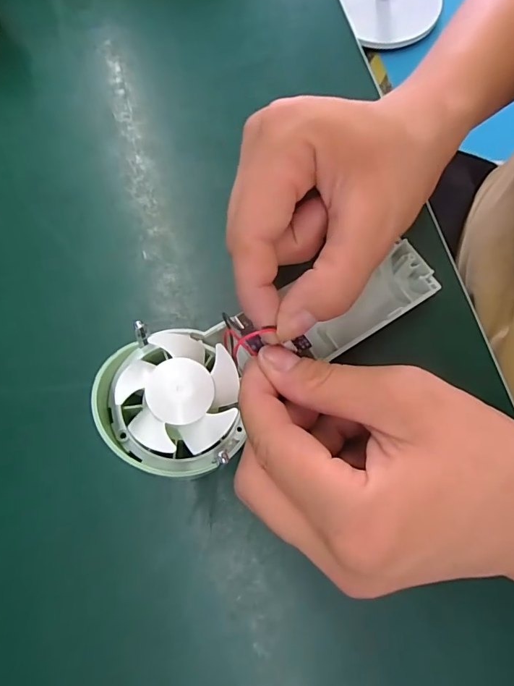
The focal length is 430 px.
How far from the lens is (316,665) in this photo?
7.15 inches

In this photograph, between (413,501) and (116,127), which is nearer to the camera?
(413,501)

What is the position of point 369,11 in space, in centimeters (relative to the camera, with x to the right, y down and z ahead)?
(32.1, -94.8, 125.5)

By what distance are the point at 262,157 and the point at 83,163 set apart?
14.2 centimetres

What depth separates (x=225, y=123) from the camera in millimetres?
257

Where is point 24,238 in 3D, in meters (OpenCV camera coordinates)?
(-0.131, -0.058, 0.241)

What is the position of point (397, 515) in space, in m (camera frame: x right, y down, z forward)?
(0.041, 0.051, 0.125)

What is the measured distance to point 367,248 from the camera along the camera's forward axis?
164 millimetres

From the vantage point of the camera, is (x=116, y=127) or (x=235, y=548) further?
(x=116, y=127)

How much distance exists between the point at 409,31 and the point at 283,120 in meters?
1.33

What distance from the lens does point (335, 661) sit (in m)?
0.18

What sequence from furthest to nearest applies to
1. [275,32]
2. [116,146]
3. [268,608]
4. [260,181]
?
[275,32], [116,146], [268,608], [260,181]

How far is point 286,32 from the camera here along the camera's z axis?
283 millimetres

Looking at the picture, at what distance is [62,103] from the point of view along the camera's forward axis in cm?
26.1

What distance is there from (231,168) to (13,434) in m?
0.19

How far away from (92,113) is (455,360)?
9.93 inches

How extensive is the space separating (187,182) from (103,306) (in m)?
0.09

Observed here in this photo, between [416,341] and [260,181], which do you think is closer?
[260,181]

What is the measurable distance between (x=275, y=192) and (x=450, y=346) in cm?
13.1

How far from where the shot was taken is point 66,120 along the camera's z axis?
0.26m

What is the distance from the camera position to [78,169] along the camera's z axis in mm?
249

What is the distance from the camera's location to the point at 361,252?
0.16m

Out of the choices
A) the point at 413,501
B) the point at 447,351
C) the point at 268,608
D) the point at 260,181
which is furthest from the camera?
the point at 447,351
